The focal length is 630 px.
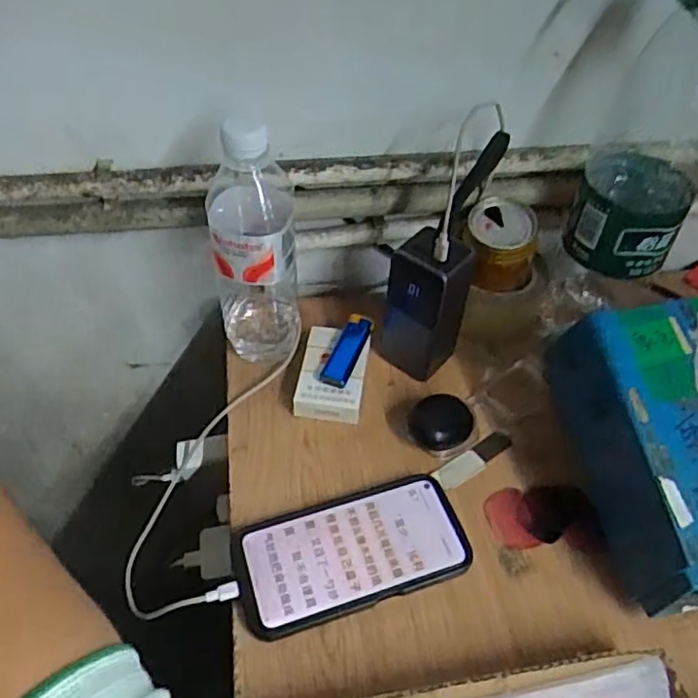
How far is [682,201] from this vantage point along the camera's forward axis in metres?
0.51

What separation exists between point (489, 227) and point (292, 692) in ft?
1.30

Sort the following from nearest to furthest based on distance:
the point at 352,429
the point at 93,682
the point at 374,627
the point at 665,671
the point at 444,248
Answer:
the point at 93,682, the point at 665,671, the point at 374,627, the point at 444,248, the point at 352,429

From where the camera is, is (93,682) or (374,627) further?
(374,627)

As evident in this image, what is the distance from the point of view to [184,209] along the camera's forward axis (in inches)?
21.22

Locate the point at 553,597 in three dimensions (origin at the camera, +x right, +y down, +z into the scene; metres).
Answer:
(0.147, 0.179, 0.454)

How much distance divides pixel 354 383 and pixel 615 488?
0.721ft

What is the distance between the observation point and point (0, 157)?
517 mm

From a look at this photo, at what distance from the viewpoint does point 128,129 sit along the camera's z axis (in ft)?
1.71

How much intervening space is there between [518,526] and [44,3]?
53.0cm

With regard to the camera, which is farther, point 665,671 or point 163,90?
point 163,90

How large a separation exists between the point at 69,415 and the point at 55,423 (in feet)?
0.07

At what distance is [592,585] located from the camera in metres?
0.46

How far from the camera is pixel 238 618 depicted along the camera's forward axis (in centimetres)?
42.9

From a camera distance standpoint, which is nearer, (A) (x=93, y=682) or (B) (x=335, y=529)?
(A) (x=93, y=682)

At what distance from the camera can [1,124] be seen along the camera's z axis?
494 millimetres

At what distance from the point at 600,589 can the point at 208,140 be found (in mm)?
478

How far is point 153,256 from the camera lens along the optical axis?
0.61m

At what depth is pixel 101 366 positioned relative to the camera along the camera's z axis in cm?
71.0

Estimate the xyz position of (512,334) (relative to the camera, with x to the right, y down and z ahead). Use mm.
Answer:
(164, -14, 629)

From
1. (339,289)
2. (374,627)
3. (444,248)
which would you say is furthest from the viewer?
(339,289)

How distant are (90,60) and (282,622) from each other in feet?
1.37

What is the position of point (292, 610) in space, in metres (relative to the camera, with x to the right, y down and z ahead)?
(-0.039, 0.177, 0.428)
